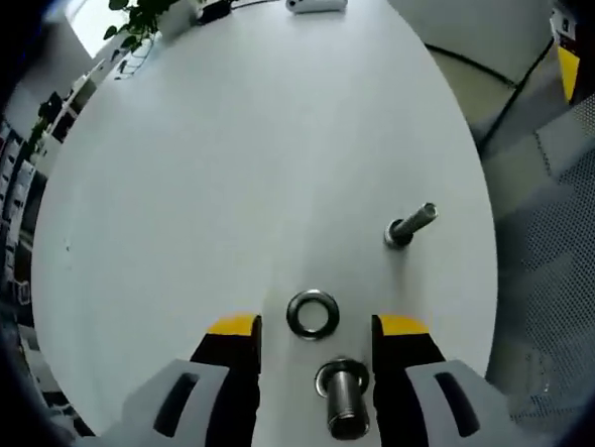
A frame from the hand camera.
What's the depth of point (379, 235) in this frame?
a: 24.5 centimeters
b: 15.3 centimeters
b
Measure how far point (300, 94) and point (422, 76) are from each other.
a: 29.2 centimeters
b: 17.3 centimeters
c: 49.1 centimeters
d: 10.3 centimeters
b
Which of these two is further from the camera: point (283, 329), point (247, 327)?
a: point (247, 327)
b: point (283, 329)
b
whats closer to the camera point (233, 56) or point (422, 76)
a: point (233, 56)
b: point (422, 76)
b
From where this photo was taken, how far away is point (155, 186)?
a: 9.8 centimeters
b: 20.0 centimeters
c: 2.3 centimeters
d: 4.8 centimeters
b
